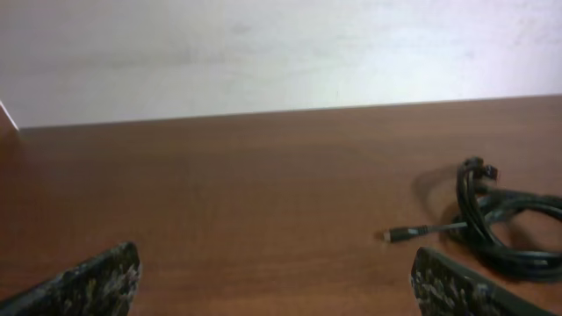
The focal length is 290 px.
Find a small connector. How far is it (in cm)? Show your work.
Position in the image: (399, 233)
Opposite edges: (384, 237), (428, 228)
Apparent span = √((428 − 384)² + (237 − 228)²) = 45 px
True span ≈ 4.9 cm
Distance = focal length × true span / apparent span = 290 × 4.9 / 45 = 31.6 cm
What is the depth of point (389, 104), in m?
0.622
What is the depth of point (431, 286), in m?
0.086
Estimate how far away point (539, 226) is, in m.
0.312
